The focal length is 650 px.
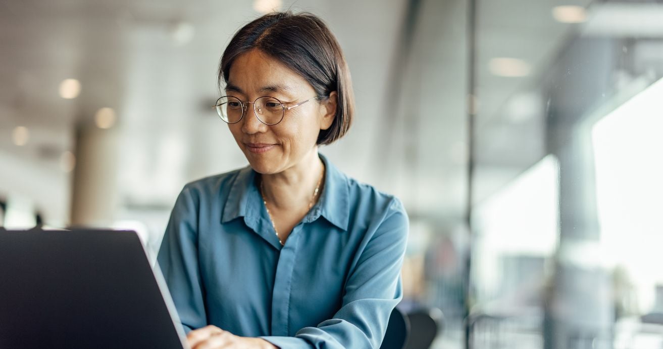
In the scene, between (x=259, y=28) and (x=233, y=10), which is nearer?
(x=259, y=28)

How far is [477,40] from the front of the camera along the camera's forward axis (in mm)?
3186

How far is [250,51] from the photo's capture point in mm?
1248

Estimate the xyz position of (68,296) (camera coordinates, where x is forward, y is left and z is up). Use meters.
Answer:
(0.78, 0.31, -0.15)

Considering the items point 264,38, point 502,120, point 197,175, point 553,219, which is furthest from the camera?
point 197,175

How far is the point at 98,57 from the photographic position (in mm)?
6973

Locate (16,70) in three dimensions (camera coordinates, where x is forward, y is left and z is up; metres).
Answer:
(7.48, 3.63, 1.19)

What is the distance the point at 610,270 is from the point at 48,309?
3.45ft

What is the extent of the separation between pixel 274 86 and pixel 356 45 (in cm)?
514

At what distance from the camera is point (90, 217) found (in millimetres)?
11578

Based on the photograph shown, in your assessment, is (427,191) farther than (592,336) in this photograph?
Yes

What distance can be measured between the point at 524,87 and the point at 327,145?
37.9 inches

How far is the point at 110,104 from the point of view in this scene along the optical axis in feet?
29.9

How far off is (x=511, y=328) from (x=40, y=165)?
41.7 feet

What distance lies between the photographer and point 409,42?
5855 mm

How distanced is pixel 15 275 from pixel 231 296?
53 cm

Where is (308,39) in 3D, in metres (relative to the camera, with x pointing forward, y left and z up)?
(1.28, 0.04, 0.27)

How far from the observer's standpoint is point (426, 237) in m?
5.73

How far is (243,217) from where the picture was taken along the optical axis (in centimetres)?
133

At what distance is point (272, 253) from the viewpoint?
51.7 inches

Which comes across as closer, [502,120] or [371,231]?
[371,231]

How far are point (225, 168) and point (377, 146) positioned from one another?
174 inches

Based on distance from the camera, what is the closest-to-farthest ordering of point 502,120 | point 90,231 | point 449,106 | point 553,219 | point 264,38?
point 90,231
point 264,38
point 553,219
point 502,120
point 449,106
